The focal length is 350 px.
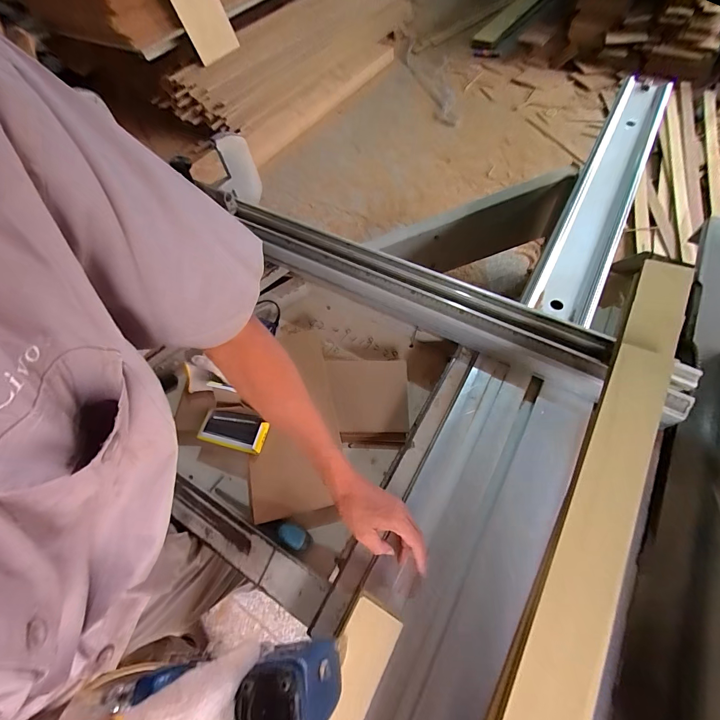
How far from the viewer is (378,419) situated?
0.669 m

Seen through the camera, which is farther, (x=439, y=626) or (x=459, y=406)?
(x=459, y=406)

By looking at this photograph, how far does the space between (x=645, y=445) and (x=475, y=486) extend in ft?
0.761

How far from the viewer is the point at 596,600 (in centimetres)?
37.0

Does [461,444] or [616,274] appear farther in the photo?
[616,274]

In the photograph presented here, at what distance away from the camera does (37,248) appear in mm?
182

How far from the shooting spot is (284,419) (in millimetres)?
441

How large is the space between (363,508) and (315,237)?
1.862 ft

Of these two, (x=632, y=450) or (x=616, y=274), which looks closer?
(x=632, y=450)

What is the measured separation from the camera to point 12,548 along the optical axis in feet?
0.669

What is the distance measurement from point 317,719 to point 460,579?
26.0cm

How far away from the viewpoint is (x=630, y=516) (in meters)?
0.411

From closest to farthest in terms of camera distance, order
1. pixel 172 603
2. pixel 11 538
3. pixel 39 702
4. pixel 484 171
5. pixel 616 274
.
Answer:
pixel 11 538 → pixel 39 702 → pixel 172 603 → pixel 616 274 → pixel 484 171

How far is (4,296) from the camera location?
0.602 ft

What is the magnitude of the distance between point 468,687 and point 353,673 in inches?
5.62

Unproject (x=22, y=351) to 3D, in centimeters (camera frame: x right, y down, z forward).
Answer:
(-19.1, -0.5, 19.8)

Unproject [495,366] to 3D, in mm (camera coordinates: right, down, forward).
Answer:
(255, 12, 657)

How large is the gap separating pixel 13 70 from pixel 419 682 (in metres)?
0.663

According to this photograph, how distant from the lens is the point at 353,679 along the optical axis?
427 mm

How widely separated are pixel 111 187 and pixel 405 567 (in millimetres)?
546

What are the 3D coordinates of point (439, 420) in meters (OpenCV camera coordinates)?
(0.139, 0.107, 0.614)

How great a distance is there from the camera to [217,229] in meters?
0.316

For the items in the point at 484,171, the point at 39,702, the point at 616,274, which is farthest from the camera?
the point at 484,171
